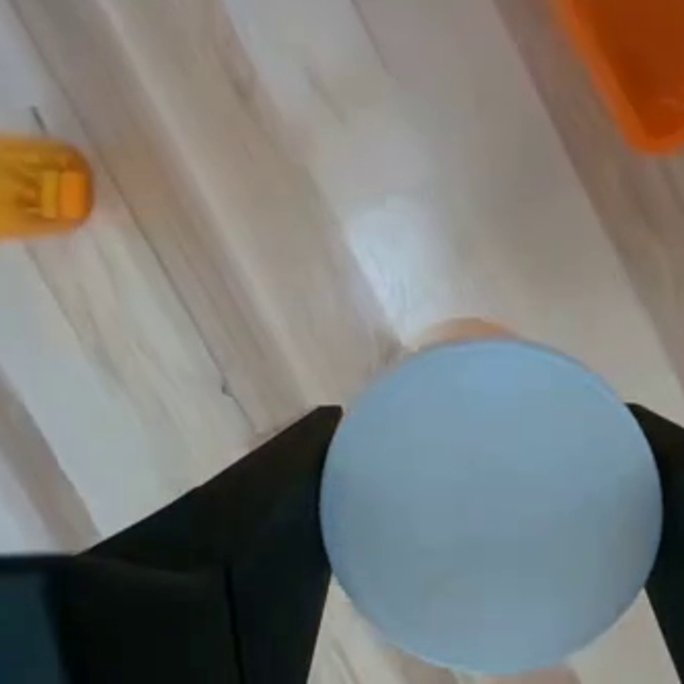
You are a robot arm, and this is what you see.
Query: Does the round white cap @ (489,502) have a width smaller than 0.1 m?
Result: Yes
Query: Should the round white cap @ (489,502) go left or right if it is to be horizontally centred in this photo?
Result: left
